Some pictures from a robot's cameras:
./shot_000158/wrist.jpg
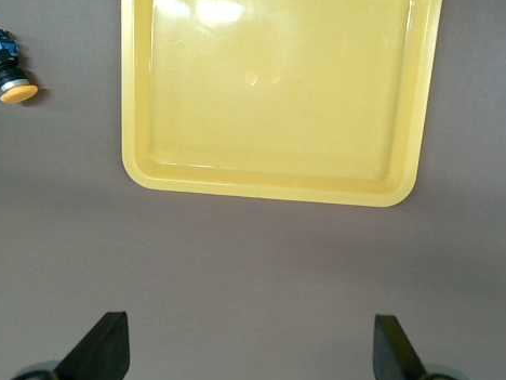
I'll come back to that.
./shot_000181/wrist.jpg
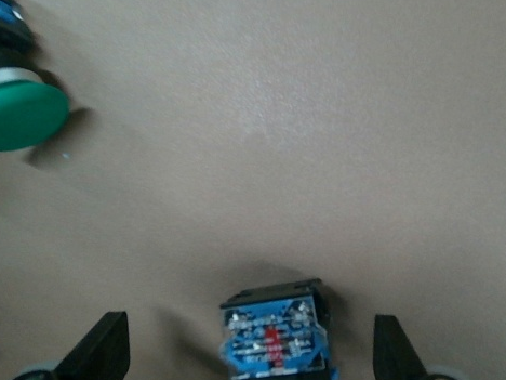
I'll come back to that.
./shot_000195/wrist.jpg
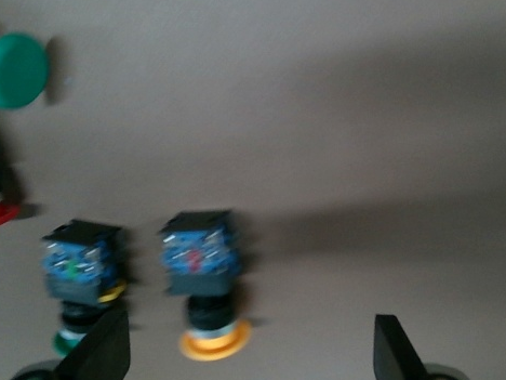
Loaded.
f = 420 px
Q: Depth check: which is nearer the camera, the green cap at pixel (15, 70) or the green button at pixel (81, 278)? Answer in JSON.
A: {"result": "green cap"}
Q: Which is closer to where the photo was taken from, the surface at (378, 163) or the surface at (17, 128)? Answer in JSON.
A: {"result": "surface at (378, 163)"}
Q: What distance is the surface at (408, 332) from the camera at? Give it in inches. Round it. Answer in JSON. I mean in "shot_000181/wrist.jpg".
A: {"result_in": 6}
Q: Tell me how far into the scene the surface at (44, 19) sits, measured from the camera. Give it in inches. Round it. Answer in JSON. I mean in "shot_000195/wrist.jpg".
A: {"result_in": 9}
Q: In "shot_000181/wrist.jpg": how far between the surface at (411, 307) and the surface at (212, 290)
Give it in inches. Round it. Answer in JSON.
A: {"result_in": 3}
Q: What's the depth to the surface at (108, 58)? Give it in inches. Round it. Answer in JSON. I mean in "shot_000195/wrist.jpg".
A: {"result_in": 9}
